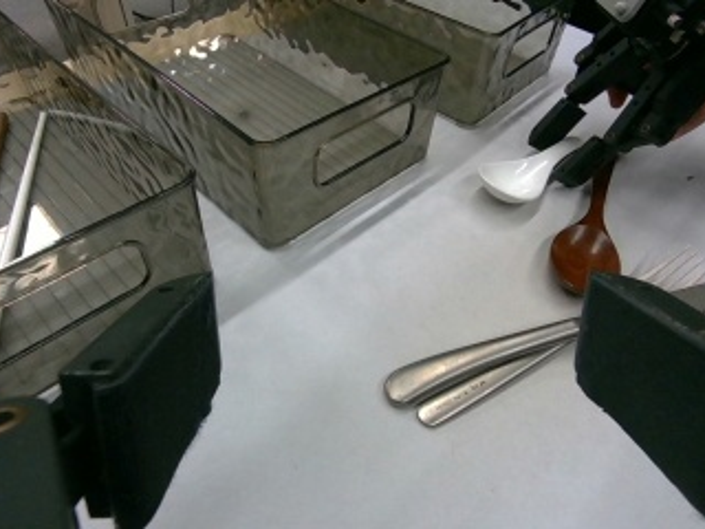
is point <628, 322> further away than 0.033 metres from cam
Yes

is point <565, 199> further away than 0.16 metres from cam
Yes

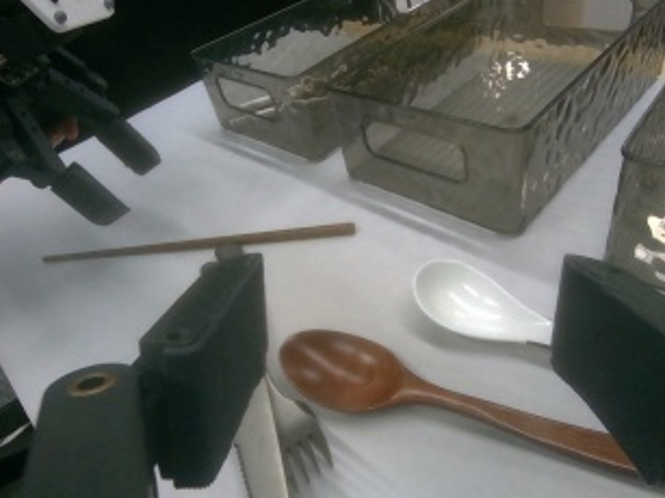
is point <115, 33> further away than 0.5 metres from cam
Yes

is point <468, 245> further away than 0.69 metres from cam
No

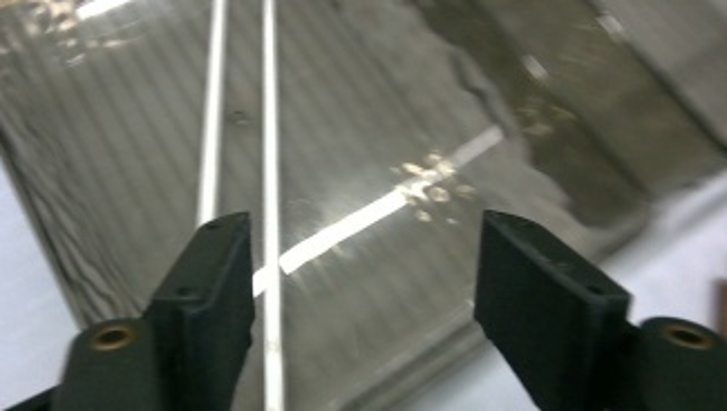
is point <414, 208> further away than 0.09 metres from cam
Yes

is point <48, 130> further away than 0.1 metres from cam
Yes

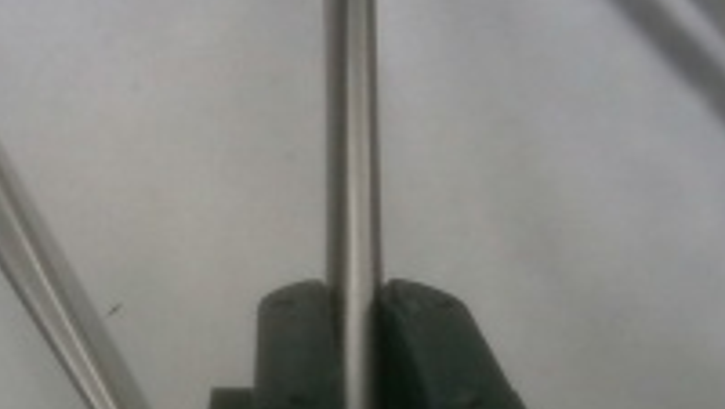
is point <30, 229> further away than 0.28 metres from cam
No

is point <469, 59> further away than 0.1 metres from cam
Yes

